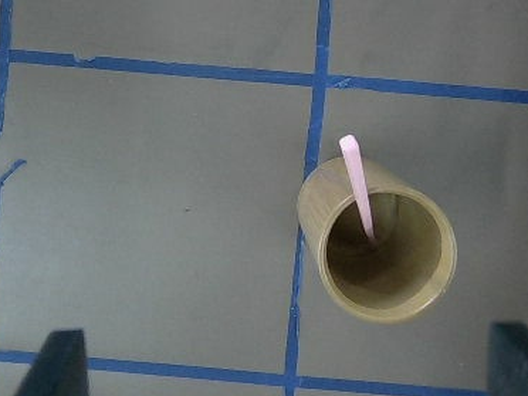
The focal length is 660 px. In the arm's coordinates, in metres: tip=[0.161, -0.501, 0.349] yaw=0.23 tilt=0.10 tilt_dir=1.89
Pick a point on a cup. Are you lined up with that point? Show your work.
Cup: pixel (383, 283)
Spot straight below the gripper: (256, 174)
Gap right in the picture ≈ 0.081 m
Gap up in the picture ≈ -0.064 m
Picture right, in the arm's axes = (cos(yaw), sin(yaw)) = (cos(0.23), sin(0.23)) = (0.974, 0.228)
Picture up, in the arm's axes = (-sin(yaw), cos(yaw)) = (-0.228, 0.974)
Move = gap right * picture right + gap up * picture up = 0.081 * (0.974, 0.228) + (-0.064) * (-0.228, 0.974) = (0.093, -0.044) m
New position = tip + move = (0.161, -0.501) + (0.093, -0.044) = (0.254, -0.545) m
Distance to move = sqrt(0.093^2 + (-0.044)^2) = 0.103 m
Lined up (within 0.02 m)? 0.103 >= 0.02, so no
